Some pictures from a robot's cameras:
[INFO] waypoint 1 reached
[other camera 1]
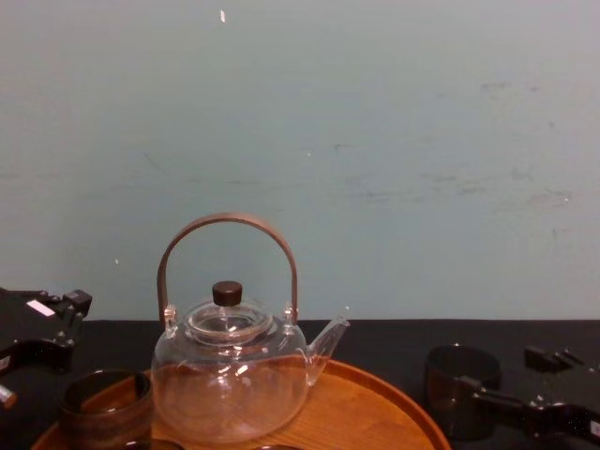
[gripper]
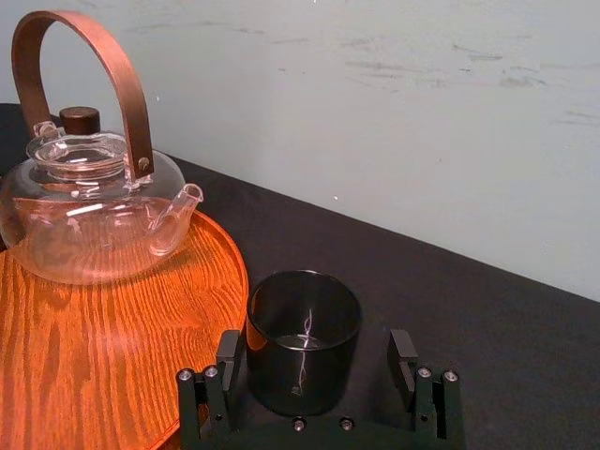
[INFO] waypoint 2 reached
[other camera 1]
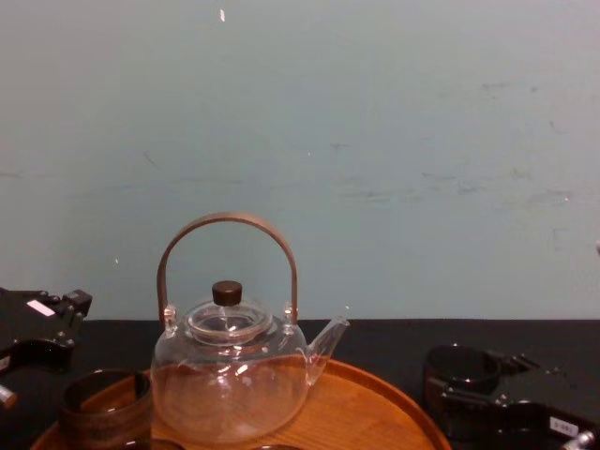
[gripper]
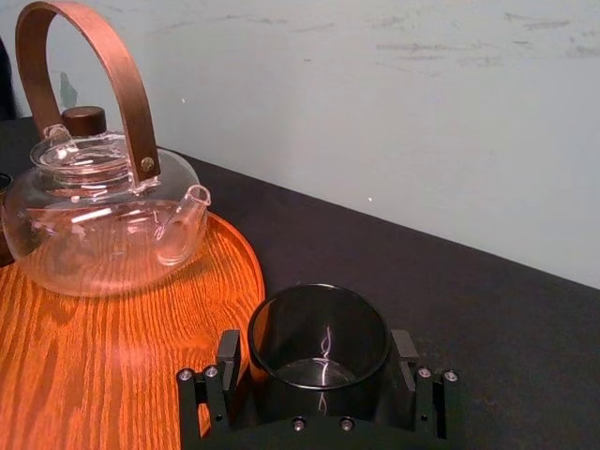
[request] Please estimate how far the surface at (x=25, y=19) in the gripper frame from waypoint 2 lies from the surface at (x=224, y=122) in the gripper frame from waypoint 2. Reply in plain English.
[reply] The Euclidean distance from the surface at (x=25, y=19) in the gripper frame from waypoint 2 to the surface at (x=224, y=122) in the gripper frame from waypoint 2 measures 10.1 inches.
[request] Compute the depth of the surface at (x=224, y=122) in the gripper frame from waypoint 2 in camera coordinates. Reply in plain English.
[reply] Seen from the camera, the surface at (x=224, y=122) in the gripper frame from waypoint 2 lies at a depth of 18.9 inches.
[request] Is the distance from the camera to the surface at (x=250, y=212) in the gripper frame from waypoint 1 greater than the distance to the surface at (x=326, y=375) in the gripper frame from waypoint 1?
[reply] yep
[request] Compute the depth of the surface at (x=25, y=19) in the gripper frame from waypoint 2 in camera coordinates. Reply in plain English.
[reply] The surface at (x=25, y=19) in the gripper frame from waypoint 2 is at a depth of 9.3 inches.
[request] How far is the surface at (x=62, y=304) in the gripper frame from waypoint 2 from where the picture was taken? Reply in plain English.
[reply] Along the camera's viewing axis, the surface at (x=62, y=304) in the gripper frame from waypoint 2 is 10.5 inches out.
